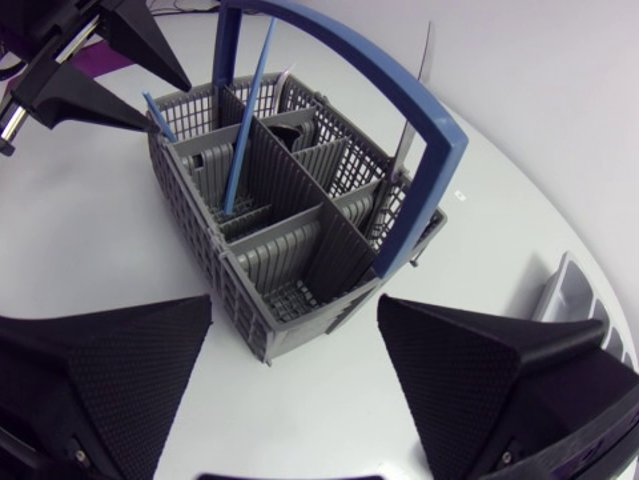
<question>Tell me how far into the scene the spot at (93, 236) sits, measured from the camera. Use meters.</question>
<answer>Approximately 0.252 m.</answer>
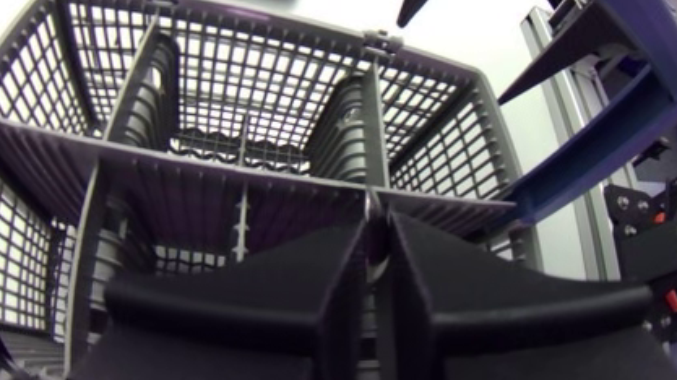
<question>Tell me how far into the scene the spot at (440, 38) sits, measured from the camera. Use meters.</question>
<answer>Approximately 0.360 m.</answer>
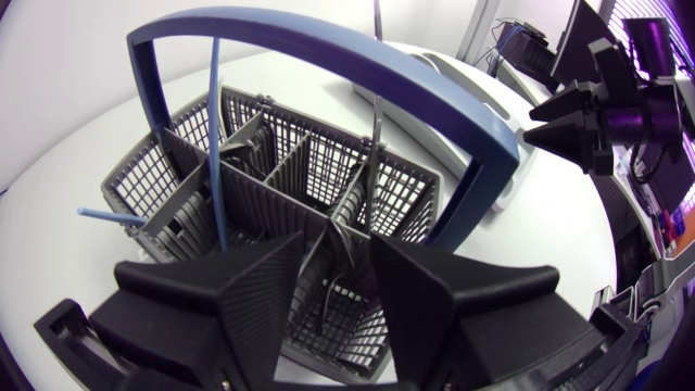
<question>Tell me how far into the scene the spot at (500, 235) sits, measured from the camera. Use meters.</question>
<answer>Approximately 0.284 m.</answer>
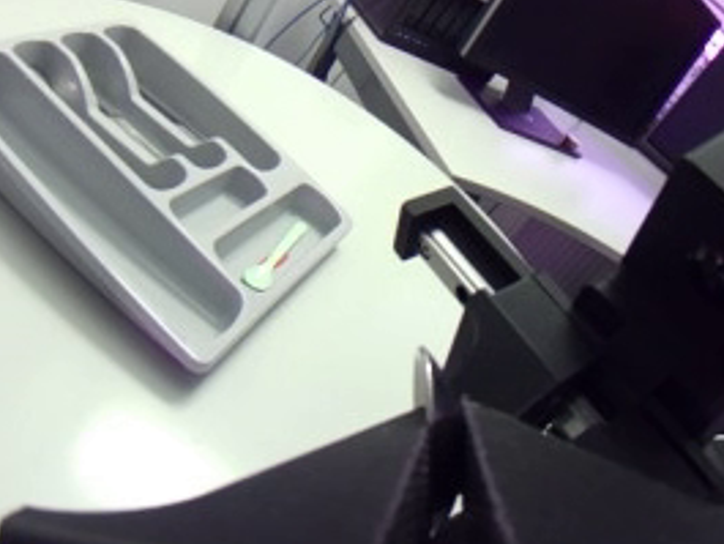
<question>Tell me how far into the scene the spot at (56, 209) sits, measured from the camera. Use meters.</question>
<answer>Approximately 0.401 m.</answer>
